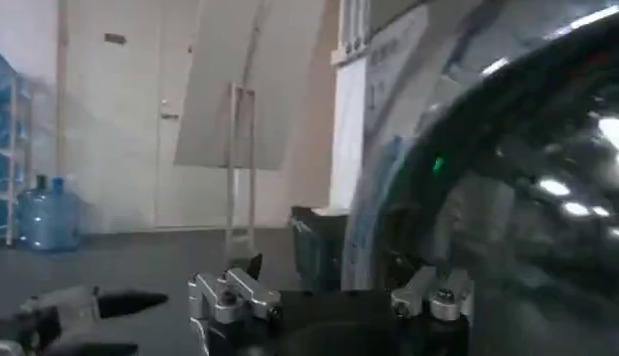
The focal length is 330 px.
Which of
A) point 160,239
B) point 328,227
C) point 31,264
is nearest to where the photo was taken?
point 328,227

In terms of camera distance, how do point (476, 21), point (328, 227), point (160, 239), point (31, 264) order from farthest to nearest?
point (160, 239) > point (31, 264) > point (328, 227) > point (476, 21)

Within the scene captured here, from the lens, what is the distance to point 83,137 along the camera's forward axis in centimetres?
270.6

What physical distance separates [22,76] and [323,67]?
2461mm

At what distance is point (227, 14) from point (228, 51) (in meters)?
0.141

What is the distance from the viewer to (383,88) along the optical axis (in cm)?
41.6

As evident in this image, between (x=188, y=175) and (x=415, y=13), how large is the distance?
2936mm

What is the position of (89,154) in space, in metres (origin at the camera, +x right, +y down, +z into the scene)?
(-1.822, -0.192, 2.719)

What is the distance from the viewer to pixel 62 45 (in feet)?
8.736

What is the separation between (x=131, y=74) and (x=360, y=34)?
6.638 feet

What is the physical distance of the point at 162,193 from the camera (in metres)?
2.939

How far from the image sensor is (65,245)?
2215mm

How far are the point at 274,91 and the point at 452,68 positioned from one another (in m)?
1.379

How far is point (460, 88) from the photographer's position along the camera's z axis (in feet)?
0.981

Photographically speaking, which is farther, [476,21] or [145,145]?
[145,145]

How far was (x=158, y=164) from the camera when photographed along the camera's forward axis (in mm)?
2934

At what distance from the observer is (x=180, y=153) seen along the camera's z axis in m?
1.393

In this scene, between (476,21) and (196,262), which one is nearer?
(476,21)

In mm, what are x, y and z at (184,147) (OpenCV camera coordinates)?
(-526, -127, 1394)

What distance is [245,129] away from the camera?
1571mm

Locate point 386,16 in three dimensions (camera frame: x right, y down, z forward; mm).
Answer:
(97, -203, 416)

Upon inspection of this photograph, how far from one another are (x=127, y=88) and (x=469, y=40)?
3146mm

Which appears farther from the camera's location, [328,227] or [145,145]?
[145,145]
